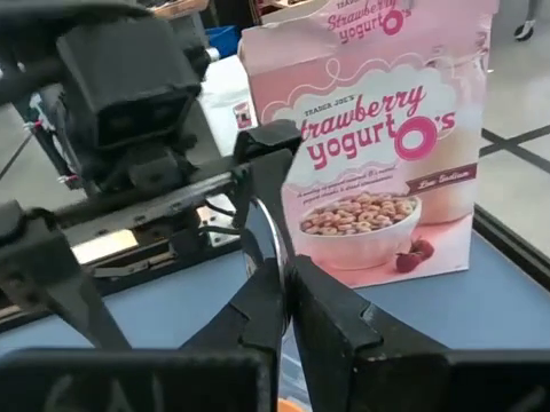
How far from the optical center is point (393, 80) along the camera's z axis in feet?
1.035

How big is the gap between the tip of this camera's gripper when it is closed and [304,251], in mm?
316

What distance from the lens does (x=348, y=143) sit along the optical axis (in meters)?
0.350

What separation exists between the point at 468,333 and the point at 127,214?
1.173 feet

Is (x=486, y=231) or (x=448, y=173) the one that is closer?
(x=448, y=173)

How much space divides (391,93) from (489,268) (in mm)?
253

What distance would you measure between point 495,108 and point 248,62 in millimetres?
2500

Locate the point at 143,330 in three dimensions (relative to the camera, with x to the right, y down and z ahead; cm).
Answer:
(-17.1, 16.2, 47.3)

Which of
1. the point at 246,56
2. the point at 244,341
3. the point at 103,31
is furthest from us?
the point at 246,56

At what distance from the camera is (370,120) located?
0.338m

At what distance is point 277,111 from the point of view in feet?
1.065

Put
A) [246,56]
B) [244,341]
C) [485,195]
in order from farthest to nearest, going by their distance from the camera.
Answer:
[485,195] > [246,56] > [244,341]

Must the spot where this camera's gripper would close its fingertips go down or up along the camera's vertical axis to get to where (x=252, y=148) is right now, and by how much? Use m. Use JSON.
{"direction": "up", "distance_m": 0.051}

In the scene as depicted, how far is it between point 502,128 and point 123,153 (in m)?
2.415

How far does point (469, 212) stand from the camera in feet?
1.315

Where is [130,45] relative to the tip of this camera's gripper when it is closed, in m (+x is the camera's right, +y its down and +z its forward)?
(-0.061, -0.084, 0.035)

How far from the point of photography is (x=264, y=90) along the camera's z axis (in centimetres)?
31.2

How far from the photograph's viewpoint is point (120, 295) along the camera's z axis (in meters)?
0.532

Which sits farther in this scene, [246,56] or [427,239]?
[427,239]

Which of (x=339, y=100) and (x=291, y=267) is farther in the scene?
(x=339, y=100)

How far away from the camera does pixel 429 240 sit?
16.44 inches

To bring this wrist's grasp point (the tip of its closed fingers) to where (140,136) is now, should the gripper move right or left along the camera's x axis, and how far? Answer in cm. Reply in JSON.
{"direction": "left", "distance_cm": 6.7}

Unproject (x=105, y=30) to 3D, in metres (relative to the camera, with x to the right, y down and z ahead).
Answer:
(-0.066, -0.069, 0.142)

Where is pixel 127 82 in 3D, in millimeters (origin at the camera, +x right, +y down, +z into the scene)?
(-57, -48, 141)

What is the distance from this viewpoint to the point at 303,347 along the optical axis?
0.090 m

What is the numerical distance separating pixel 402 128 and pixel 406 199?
0.079 meters

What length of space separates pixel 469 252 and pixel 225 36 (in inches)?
130.44
